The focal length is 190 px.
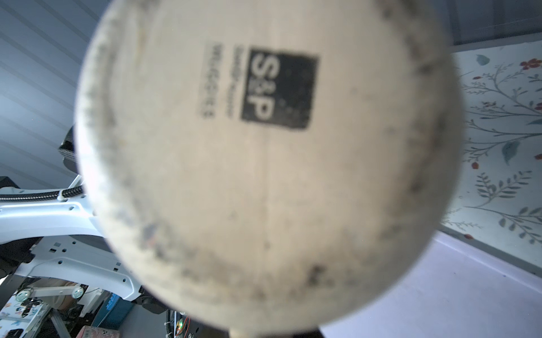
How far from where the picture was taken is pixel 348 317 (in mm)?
251

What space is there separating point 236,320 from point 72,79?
2.382ft

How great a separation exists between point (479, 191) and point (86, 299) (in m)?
1.615

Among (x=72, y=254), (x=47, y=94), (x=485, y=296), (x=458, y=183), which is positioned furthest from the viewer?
(x=47, y=94)

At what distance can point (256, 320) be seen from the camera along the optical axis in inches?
2.31

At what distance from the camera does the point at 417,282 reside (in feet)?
0.730

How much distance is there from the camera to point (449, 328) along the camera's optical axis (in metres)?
0.190

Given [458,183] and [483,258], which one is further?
[458,183]

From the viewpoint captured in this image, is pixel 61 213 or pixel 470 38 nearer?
pixel 61 213

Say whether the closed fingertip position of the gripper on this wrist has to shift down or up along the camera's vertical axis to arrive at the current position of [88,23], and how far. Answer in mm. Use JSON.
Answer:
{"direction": "up", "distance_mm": 394}

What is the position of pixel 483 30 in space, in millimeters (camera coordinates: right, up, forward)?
(397, 223, 337)

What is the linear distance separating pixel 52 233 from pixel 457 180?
56.9 cm

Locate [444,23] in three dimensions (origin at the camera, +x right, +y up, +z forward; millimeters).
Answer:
(356, 257, 368)

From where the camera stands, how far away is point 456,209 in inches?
9.29

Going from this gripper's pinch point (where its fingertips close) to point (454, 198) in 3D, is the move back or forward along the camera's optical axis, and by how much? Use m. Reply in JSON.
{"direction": "forward", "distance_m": 0.148}

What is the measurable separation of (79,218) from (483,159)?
53.3 cm

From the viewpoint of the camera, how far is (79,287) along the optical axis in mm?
1037

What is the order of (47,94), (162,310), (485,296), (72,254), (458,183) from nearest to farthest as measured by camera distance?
(485,296)
(458,183)
(72,254)
(162,310)
(47,94)

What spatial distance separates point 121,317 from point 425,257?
954mm

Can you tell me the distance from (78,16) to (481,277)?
877 mm

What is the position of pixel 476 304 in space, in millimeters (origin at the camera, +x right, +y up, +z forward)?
(212, -129, 186)

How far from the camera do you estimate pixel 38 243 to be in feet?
1.033

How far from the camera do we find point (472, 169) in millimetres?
245

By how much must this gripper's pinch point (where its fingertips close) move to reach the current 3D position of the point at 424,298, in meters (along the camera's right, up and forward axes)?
(0.184, -0.090, 0.118)

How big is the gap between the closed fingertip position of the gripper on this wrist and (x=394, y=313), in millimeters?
233

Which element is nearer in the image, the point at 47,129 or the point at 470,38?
the point at 470,38

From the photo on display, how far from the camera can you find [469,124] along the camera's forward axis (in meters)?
0.274
